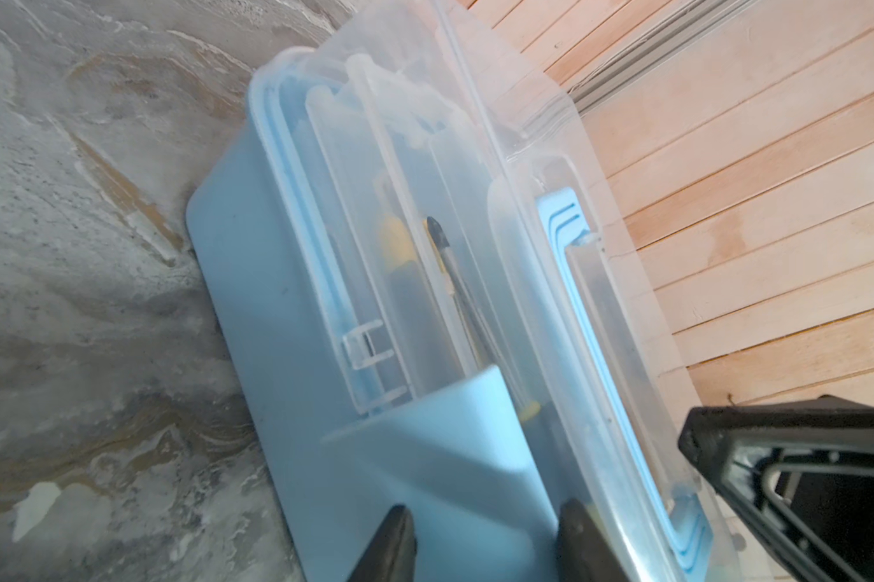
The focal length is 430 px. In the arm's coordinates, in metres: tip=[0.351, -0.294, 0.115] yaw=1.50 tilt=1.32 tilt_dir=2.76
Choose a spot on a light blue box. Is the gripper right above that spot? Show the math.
Light blue box: at (282, 318)
Where the gripper would land: (481, 529)
Error right in the image ≈ -0.032 m
Error up in the image ≈ 0.062 m
Image right, in the arm's axes = (cos(yaw), sin(yaw)) = (cos(1.50), sin(1.50)) = (0.071, 0.997)
Image up, in the arm's axes = (-sin(yaw), cos(yaw)) = (-0.997, 0.071)
Move = error right × image right + error up × image up = -0.032 × (0.071, 0.997) + 0.062 × (-0.997, 0.071) = (-0.064, -0.028) m
Target = tip + move = (0.351, -0.294) + (-0.064, -0.028) = (0.287, -0.322) m
Length of the move = √((-0.064)² + (-0.028)²) = 0.070 m
Lined up (within 0.02 m)? 0.070 ≥ 0.02, so no
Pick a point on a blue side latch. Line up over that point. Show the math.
Blue side latch: at (461, 457)
Where the gripper would land: (481, 529)
Error right in the image ≈ -0.009 m
Error up in the image ≈ 0.012 m
Image right, in the arm's axes = (cos(yaw), sin(yaw)) = (cos(1.50), sin(1.50)) = (0.071, 0.997)
Image up, in the arm's axes = (-sin(yaw), cos(yaw)) = (-0.997, 0.071)
Move = error right × image right + error up × image up = -0.009 × (0.071, 0.997) + 0.012 × (-0.997, 0.071) = (-0.013, -0.008) m
Target = tip + move = (0.351, -0.294) + (-0.013, -0.008) = (0.338, -0.302) m
Length of the move = √((-0.013)² + (-0.008)²) = 0.015 m
Already lined up (within 0.02 m)? 0.015 < 0.02, so yes
